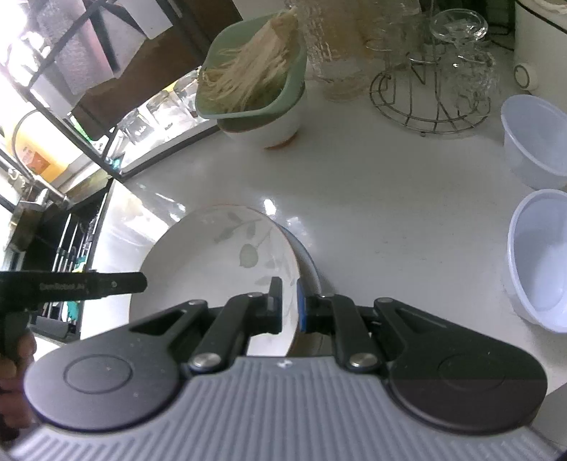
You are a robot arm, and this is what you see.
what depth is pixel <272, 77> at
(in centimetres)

~22.5 centimetres

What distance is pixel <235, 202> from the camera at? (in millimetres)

~315 millimetres

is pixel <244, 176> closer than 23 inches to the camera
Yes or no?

Yes

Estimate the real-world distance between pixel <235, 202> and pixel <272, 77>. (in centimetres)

~15.3 centimetres

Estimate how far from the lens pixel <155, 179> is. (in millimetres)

~411 millimetres

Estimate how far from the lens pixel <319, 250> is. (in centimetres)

~24.8 centimetres

